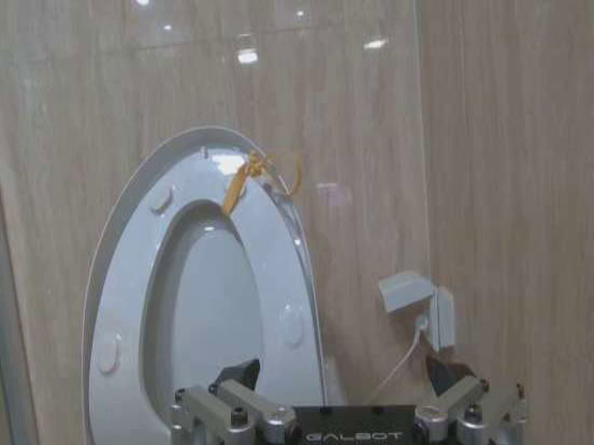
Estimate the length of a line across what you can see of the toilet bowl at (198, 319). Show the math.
Real size ~ 38.5 cm
Edge pixels: (84, 325), (316, 313)
Apparent size = sqrt((316 - 84)**2 + (325 - 313)**2) = 232 px
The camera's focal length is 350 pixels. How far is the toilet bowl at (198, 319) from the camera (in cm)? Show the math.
Distance = focal length * real size / apparent size = 350 * 38.5 / 232 = 58.1 cm
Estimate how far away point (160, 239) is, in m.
0.592
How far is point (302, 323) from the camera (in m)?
0.547
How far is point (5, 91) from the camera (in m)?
0.837
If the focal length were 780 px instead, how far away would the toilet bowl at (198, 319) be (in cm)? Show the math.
Distance = focal length * real size / apparent size = 780 * 38.5 / 232 = 129.4 cm
